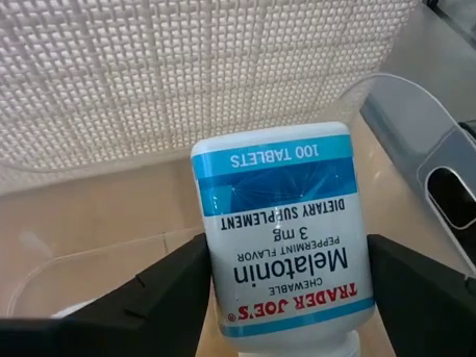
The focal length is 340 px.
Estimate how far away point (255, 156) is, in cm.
9.4
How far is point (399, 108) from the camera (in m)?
0.224
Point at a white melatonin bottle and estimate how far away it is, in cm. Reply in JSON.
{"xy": [275, 173], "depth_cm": 9.4}
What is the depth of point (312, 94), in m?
0.188
